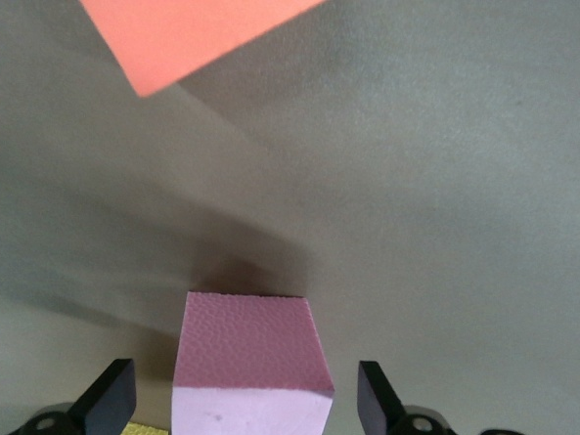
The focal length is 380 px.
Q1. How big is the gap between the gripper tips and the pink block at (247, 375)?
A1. I'd put it at 25 millimeters.

